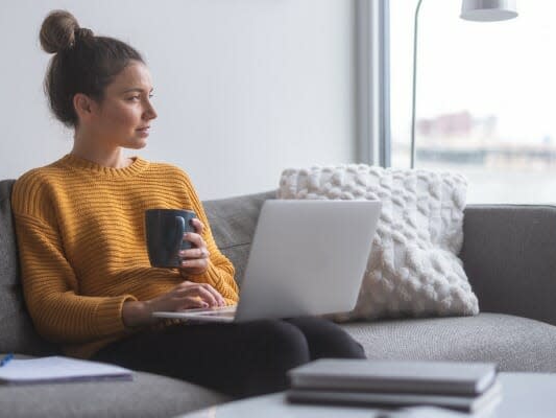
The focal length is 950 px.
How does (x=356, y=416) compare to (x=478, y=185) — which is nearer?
(x=356, y=416)

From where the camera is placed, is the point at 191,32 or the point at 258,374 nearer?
the point at 258,374

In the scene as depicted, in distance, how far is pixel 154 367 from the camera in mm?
1758

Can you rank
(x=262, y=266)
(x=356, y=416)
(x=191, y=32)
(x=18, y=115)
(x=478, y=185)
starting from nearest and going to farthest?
(x=356, y=416) → (x=262, y=266) → (x=18, y=115) → (x=191, y=32) → (x=478, y=185)

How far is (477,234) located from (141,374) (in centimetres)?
122

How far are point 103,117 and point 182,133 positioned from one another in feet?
2.42

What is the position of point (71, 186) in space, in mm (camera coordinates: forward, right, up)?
(2018, -440, 48)

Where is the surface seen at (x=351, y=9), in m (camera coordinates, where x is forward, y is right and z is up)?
(3.57, 0.27, 0.75)

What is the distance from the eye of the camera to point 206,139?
2932 millimetres

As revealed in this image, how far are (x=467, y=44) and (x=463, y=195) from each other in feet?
3.36

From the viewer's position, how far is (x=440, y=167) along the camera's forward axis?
351 centimetres

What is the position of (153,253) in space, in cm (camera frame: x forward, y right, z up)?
(179, -23, -8)

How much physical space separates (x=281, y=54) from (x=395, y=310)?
1.22 m

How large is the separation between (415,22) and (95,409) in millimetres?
2137

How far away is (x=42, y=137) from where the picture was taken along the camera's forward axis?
2447 millimetres

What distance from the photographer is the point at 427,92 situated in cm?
354

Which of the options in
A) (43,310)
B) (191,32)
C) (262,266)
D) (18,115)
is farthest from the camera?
(191,32)

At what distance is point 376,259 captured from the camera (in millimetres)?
2327

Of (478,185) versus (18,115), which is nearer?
(18,115)

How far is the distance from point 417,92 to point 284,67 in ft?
1.97

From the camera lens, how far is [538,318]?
2436 mm

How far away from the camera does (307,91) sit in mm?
3344

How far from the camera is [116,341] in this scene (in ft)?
6.10
